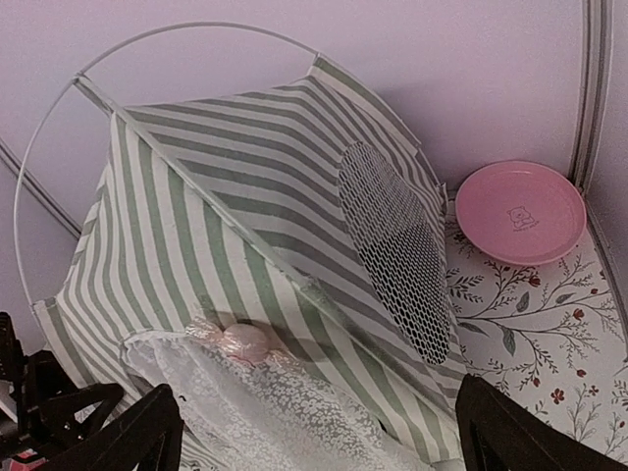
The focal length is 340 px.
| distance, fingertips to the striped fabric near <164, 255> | 11.5 cm |
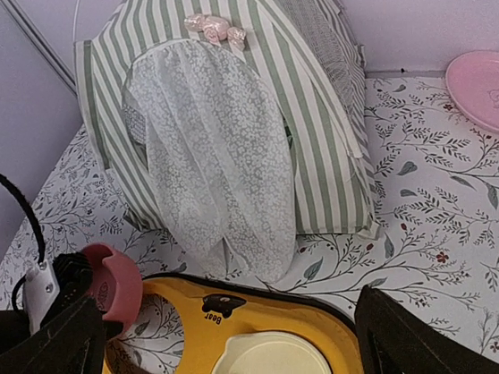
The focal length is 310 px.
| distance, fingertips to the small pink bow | 21.0 cm |
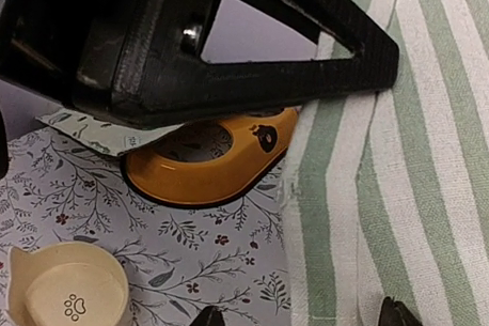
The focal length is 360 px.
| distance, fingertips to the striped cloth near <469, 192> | 5.9 cm |
